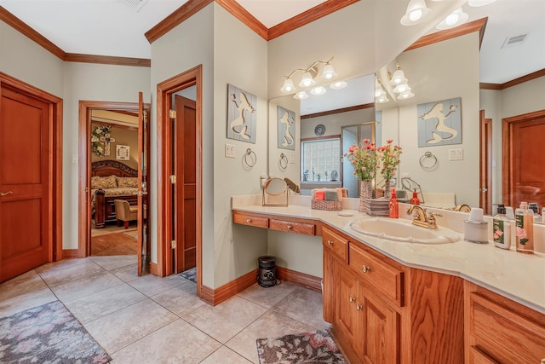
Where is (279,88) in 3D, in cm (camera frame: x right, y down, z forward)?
(8, -101, 255)

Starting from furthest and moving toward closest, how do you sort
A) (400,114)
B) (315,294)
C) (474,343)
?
(315,294)
(400,114)
(474,343)

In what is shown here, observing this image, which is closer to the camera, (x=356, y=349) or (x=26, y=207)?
(x=356, y=349)

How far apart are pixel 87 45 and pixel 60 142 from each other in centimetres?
128

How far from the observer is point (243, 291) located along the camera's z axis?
229cm

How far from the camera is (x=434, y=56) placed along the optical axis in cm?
145

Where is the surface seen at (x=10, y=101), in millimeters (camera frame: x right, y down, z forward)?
(-2799, -856, 2529)

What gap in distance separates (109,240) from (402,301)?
459 cm

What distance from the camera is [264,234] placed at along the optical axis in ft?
8.56

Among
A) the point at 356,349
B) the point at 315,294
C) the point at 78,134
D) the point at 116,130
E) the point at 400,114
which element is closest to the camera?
the point at 356,349

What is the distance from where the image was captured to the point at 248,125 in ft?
7.80

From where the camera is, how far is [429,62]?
58.1 inches

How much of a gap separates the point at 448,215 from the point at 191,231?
2510 mm

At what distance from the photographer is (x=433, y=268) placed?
0.82 meters

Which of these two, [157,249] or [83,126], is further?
[83,126]

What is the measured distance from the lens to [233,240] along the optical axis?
7.45ft

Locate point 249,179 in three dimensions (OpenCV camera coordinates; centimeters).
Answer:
(-23, -3, 243)

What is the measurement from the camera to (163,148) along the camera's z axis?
2578 millimetres

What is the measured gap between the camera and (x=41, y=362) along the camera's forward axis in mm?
1388

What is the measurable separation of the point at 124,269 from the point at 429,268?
10.2ft

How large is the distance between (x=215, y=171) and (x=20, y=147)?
7.92 feet

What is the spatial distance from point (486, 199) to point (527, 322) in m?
0.75

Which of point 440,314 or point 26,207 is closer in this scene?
point 440,314
